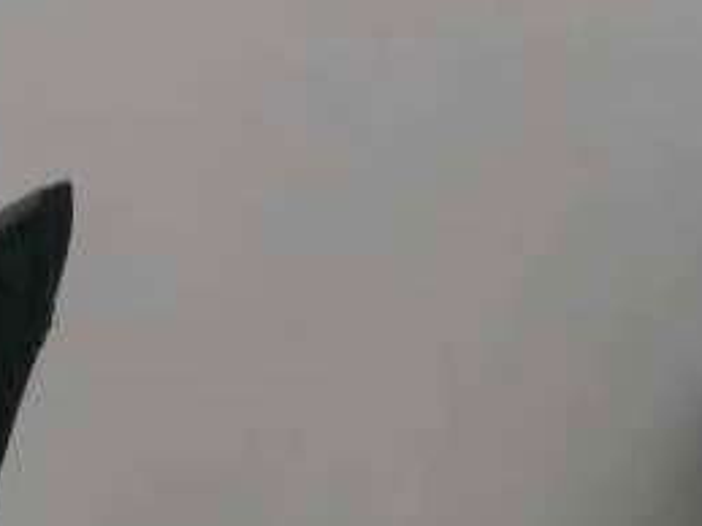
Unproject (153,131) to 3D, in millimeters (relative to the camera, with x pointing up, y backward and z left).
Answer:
(43, -378, 85)

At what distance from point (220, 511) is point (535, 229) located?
0.554ft

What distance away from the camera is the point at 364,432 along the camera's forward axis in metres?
0.397

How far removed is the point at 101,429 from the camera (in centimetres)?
38.6

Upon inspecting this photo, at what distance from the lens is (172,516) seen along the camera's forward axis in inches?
15.43

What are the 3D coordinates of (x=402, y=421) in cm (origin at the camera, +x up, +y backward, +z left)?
(-5.3, -39.8, -2.3)

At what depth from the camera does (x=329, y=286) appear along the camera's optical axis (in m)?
0.391

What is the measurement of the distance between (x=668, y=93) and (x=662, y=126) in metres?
0.011

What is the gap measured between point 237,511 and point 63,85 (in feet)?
0.518

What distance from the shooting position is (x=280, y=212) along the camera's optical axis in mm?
386

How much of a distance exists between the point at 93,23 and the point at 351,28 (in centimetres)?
11.0

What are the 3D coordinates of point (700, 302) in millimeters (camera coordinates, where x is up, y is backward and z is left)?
(-13, -407, -161)

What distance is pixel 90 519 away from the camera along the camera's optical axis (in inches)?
15.30

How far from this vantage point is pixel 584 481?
40.8 cm

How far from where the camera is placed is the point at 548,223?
15.67 inches

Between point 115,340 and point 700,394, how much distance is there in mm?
266

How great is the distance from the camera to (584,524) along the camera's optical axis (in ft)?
1.345

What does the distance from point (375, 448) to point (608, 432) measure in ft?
0.352
